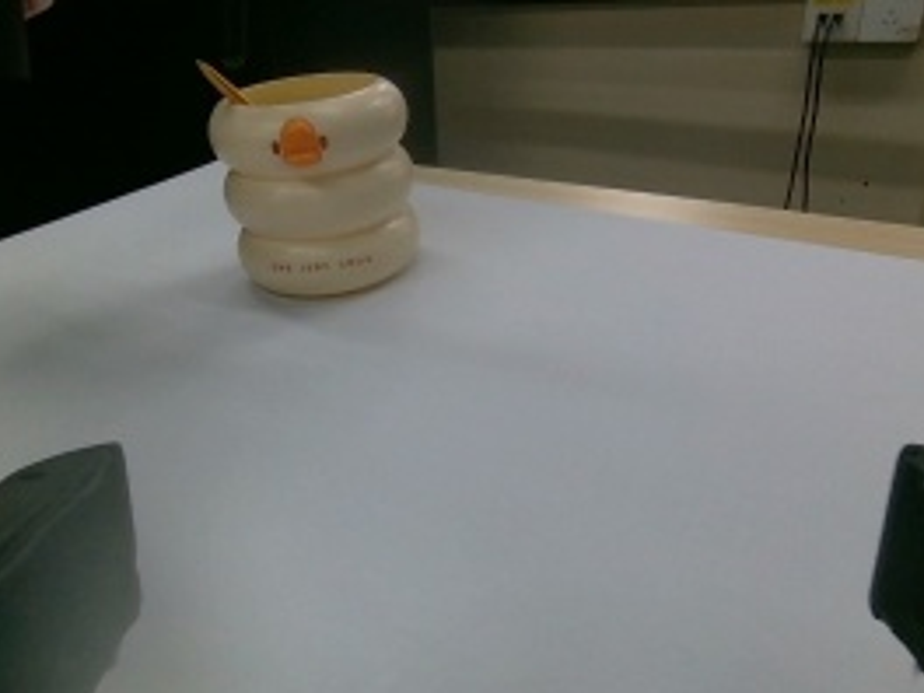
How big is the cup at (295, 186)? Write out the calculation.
Actual size ≈ 9.8 cm
Edges: (224, 195), (412, 174)
Size in pixels = √((412 - 224)² + (195 - 174)²) = 189 px
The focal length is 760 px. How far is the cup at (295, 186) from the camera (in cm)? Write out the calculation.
Distance = focal length · actual size / size in pixels = 760 · 9.8 / 189 = 39.4 cm
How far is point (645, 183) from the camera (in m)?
1.547
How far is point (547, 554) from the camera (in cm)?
23.3
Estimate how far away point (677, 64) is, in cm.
140.2
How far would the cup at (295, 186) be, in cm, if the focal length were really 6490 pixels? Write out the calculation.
Distance = focal length · actual size / size in pixels = 6490 · 9.8 / 189 = 336.5 cm
